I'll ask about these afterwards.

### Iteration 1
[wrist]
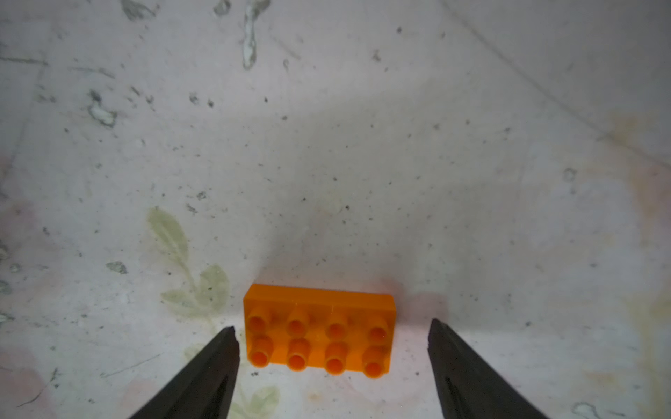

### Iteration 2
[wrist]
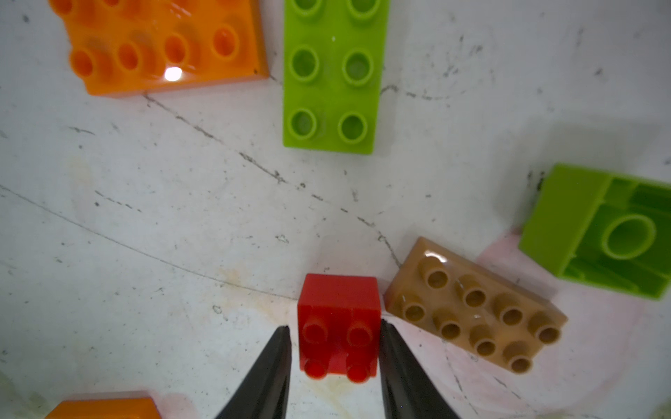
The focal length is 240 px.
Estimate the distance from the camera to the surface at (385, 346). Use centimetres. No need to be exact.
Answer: about 8 centimetres
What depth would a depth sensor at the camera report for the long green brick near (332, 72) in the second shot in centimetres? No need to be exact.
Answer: about 7 centimetres
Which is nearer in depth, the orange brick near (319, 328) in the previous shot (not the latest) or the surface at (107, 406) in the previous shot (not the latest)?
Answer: the orange brick near (319, 328) in the previous shot (not the latest)
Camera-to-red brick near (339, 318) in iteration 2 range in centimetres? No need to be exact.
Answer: about 9 centimetres
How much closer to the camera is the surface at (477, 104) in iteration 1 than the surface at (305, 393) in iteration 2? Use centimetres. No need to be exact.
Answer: 4 centimetres
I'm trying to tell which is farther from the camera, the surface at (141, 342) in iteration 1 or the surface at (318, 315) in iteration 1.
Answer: the surface at (141, 342) in iteration 1
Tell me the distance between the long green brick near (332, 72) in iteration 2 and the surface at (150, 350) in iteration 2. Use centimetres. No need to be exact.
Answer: about 16 centimetres
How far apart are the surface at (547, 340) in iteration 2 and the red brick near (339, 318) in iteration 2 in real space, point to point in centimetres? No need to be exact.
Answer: about 8 centimetres
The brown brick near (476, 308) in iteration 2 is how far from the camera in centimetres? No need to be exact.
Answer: about 9 centimetres
